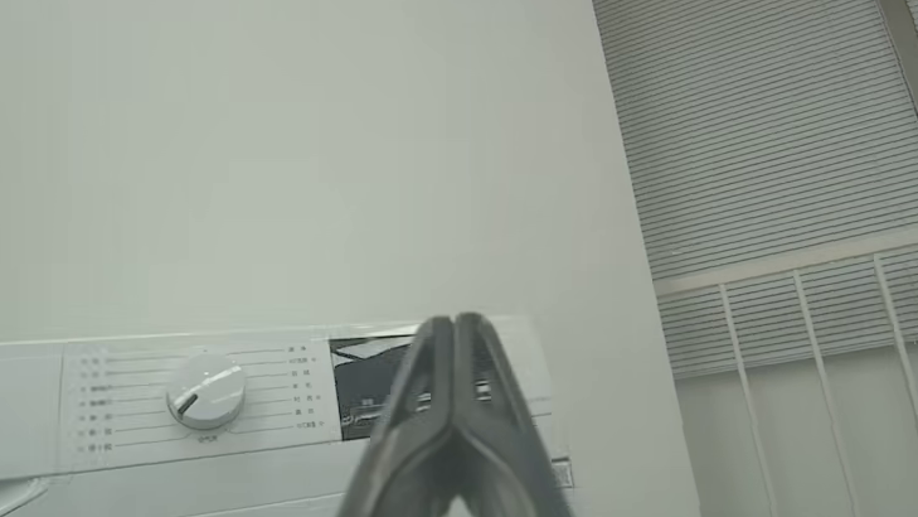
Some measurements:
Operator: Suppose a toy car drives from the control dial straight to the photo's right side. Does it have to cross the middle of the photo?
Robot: yes
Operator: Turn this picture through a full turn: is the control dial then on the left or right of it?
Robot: left
